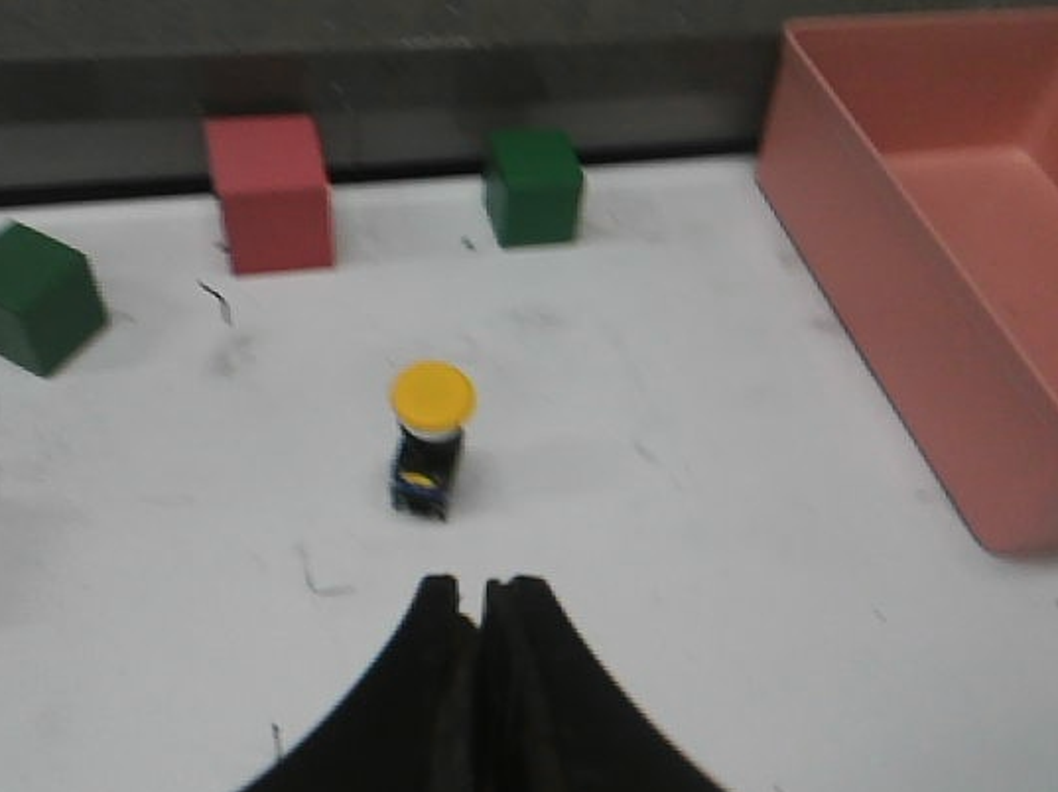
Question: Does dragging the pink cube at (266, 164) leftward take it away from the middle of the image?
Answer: yes

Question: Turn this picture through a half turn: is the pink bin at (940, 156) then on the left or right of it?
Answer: left

